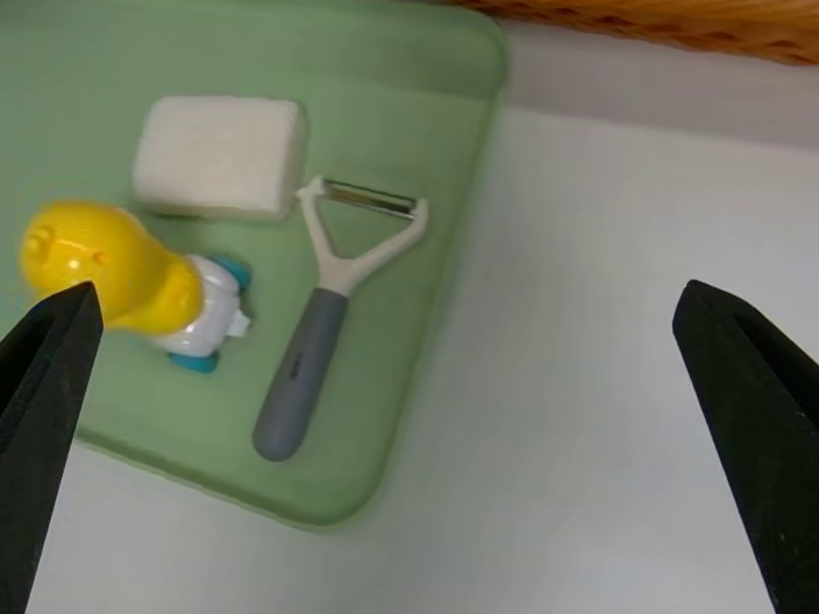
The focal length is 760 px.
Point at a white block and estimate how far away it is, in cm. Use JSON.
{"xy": [218, 166], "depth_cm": 38.1}
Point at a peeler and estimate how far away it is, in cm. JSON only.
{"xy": [291, 399], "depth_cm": 35.3}
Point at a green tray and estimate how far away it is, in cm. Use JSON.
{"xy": [58, 44], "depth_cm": 46.4}
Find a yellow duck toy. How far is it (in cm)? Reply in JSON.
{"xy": [166, 291], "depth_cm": 34.3}
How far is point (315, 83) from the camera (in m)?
0.40
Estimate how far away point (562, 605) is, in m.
0.32
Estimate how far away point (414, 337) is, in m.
0.36
